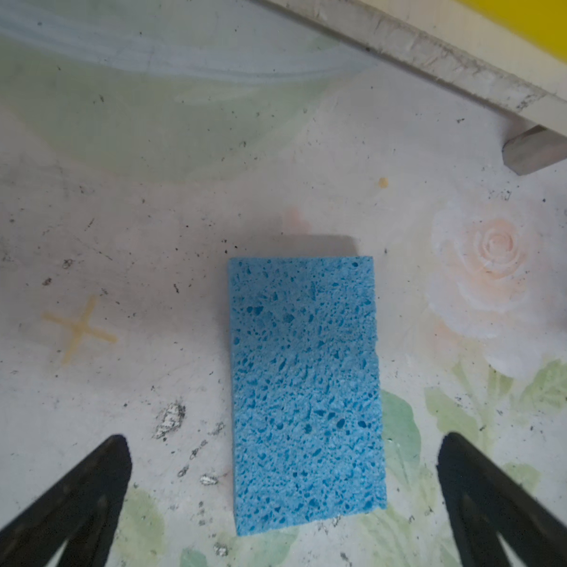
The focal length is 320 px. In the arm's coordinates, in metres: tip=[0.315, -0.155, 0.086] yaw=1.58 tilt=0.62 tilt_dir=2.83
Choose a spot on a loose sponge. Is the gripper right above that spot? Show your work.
Loose sponge: pixel (305, 392)
Spot straight below the gripper: (256, 404)
Gap right in the image ≈ 0.024 m
Gap up in the image ≈ 0.004 m
Image right, in the arm's axes = (cos(yaw), sin(yaw)) = (cos(1.58), sin(1.58)) = (-0.009, 1.000)
Image up, in the arm's axes = (-sin(yaw), cos(yaw)) = (-1.000, -0.009)
Move = gap right * image right + gap up * image up = 0.024 * (-0.009, 1.000) + 0.004 * (-1.000, -0.009) = (-0.004, 0.024) m
New position = tip + move = (0.315, -0.155) + (-0.004, 0.024) = (0.311, -0.131) m
Length of the move = sqrt((-0.004)^2 + 0.024^2) = 0.024 m
Lined up (within 0.02 m)? 0.024 >= 0.02, so no
